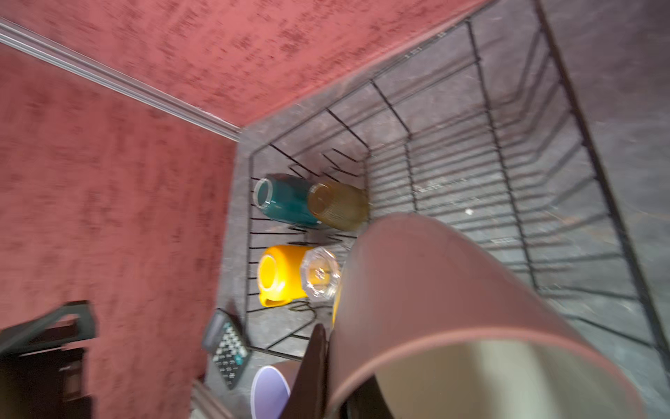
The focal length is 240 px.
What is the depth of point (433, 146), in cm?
36.0
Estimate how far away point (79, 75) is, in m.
0.538
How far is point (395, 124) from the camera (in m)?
0.409
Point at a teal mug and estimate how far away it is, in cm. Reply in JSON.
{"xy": [280, 191], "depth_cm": 37.0}
